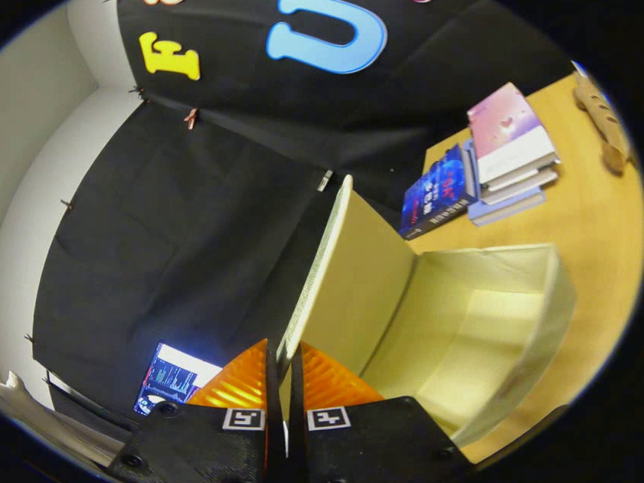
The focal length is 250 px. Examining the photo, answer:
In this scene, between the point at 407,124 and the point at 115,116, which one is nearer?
the point at 407,124

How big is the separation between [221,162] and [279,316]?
0.80 m

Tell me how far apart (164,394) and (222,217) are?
88.8cm

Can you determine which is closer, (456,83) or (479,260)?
(479,260)

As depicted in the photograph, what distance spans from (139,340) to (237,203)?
824 millimetres

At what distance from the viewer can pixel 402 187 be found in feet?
3.37

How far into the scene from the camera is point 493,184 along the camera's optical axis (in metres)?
0.34

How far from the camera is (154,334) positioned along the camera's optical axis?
818mm

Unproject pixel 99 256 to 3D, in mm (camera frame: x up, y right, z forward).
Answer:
(-82, -993, 803)

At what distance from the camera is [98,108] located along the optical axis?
904 mm

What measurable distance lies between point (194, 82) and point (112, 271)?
100.8cm

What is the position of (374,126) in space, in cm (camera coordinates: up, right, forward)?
(45.8, 19.6, 78.8)

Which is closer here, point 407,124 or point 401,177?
point 407,124

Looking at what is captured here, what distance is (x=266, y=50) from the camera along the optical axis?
20.74 inches

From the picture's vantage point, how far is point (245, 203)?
999 mm

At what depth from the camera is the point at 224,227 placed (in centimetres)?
95.5

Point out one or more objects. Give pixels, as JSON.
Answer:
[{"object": "storage box", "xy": [478, 336]}, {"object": "lid", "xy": [344, 275]}, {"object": "worktop", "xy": [593, 213]}]

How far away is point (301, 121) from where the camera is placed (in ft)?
2.86
